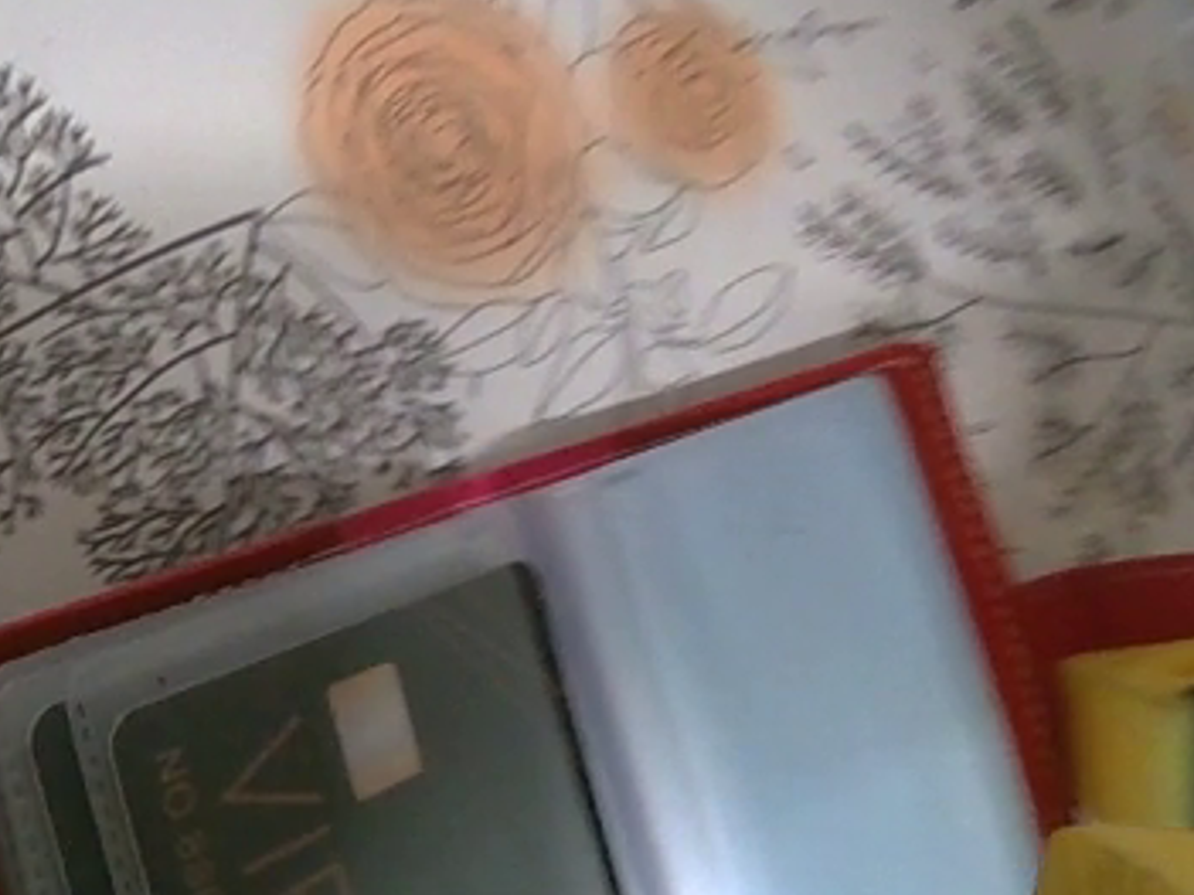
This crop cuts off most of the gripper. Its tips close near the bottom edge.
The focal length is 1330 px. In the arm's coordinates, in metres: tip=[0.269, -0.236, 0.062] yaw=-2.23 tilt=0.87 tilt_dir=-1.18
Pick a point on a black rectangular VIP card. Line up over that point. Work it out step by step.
Black rectangular VIP card: pixel (358, 808)
Where the gripper would land: (293, 854)
Offset right in the picture ≈ 0.007 m
Offset up in the picture ≈ 0.004 m
Picture right, in the arm's axes = (cos(yaw), sin(yaw)) = (cos(-2.23), sin(-2.23)) = (-0.612, -0.790)
Picture up, in the arm's axes = (-sin(yaw), cos(yaw)) = (0.790, -0.612)
Move = offset right × picture right + offset up × picture up = 0.007 × (-0.612, -0.790) + 0.004 × (0.790, -0.612) = (-0.001, -0.008) m
New position = tip + move = (0.269, -0.236) + (-0.001, -0.008) = (0.268, -0.244) m
Length of the move = √((-0.001)² + (-0.008)²) = 0.008 m
Lined up before moving (within 0.02 m)? 0.008 < 0.02, so yes
